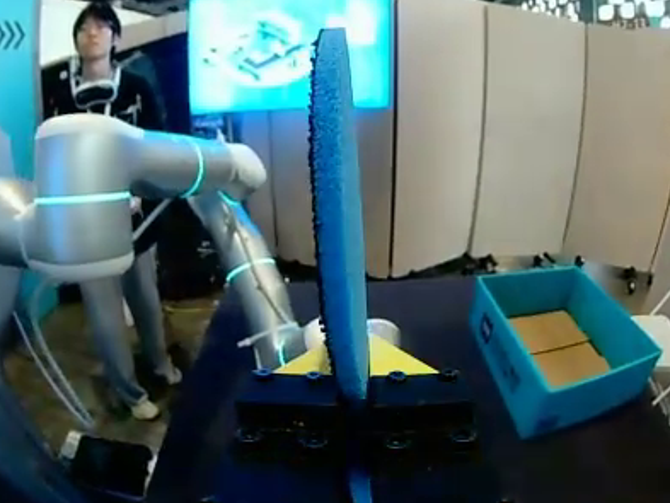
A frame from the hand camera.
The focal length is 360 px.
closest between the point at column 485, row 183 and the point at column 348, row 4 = the point at column 348, row 4
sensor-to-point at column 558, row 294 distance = 0.81 metres
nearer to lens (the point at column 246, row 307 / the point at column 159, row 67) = the point at column 246, row 307
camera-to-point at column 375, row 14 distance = 1.48 metres
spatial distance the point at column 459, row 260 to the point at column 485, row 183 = 0.60 metres
